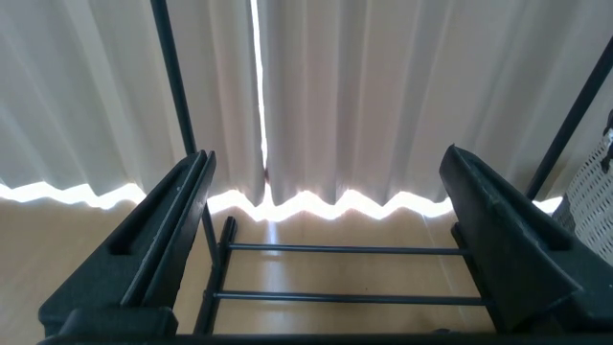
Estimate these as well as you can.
Say how far the surface at column 411, row 36 is from the surface at column 243, row 216. Use centimetres.
=> 73.5
Say how far the surface at column 462, row 288 is from the surface at column 35, row 156. Use centimetres.
=> 139.6
Say how far the surface at column 418, row 215 is from the surface at column 314, row 206. Use centimetres.
=> 35.5
How far into the scene is the surface at column 208, row 119, counting from the camera? Use centimetres.
=> 93.5
